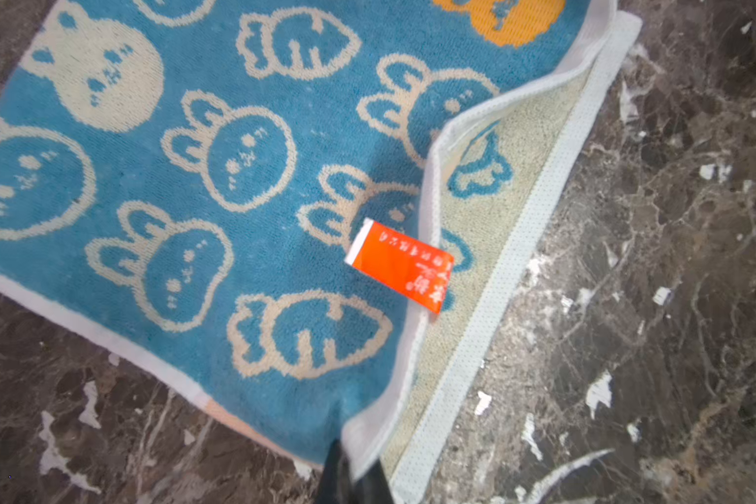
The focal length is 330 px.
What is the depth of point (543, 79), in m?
0.160
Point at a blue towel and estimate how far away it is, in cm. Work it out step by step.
Location: (217, 115)
Edges: (54, 7), (417, 200)
Apparent size = sqrt((417 - 54)**2 + (200 - 7)**2) = 411 px
Actual size ~ 21.2 cm
Depth = focal length * actual size / apparent size = 330 * 21.2 / 411 = 17.0 cm
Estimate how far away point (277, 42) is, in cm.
16.8
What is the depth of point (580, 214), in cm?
16.5
